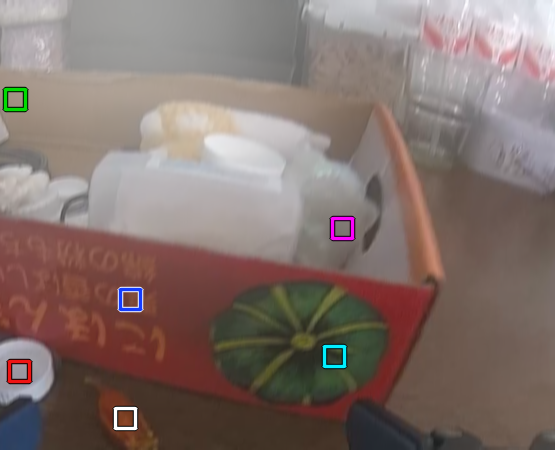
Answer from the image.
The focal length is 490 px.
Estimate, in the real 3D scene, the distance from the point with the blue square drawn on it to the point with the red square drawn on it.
58 mm.
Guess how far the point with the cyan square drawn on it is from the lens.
160 mm.
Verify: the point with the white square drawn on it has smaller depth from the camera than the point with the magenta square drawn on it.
Yes.
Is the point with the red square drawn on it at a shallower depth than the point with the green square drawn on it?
Yes.
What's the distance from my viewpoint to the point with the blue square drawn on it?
157 mm.
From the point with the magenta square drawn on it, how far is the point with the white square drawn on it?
137 mm.
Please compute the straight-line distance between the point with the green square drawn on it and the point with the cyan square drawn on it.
353 mm.
